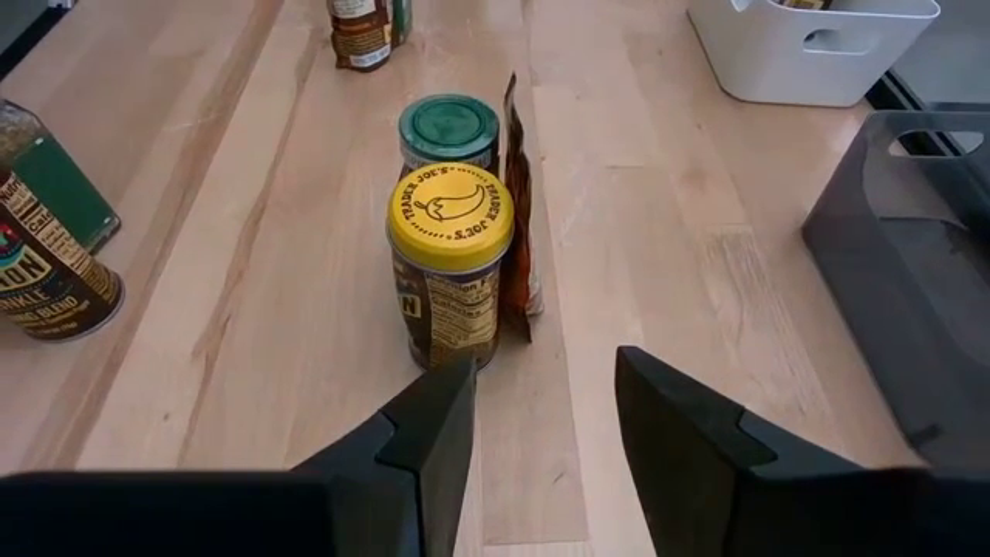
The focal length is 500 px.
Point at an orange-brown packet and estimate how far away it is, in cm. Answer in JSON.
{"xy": [518, 217], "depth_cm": 19.9}
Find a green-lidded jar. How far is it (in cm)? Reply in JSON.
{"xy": [449, 132], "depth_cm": 21.6}
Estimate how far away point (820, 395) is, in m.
0.270
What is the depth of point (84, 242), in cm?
28.6
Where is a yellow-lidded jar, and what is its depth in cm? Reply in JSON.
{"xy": [449, 271], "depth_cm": 18.6}
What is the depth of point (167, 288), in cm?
28.5
